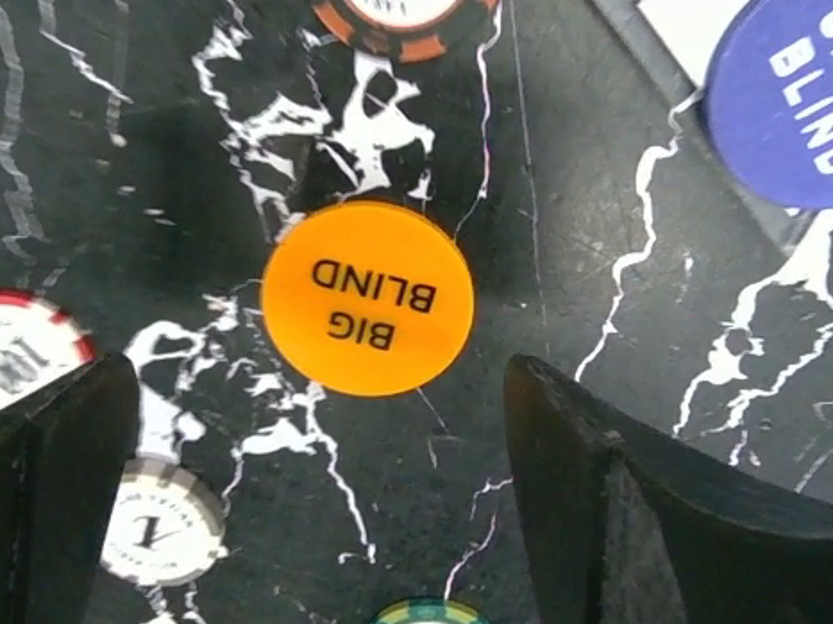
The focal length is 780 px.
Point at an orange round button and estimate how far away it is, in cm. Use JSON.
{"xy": [367, 303], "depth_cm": 17.3}
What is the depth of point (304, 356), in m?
0.18
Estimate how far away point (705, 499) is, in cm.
7.6
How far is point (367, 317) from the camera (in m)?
0.17
